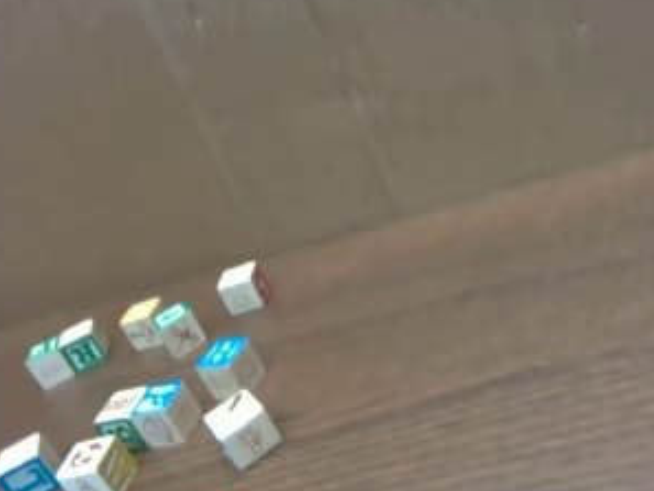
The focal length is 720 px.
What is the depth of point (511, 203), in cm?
58.7
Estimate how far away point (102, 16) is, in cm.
61.0
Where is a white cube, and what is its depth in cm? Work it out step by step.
Location: (238, 421)
Endpoints: (225, 400), (262, 457)
Apparent size = √((262 - 225)² + (457 - 400)²) = 68 px
Physical size ≈ 4.0 cm
Depth = focal length · physical size / apparent size = 720 · 4.0 / 68 = 42.4 cm
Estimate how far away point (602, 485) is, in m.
0.313
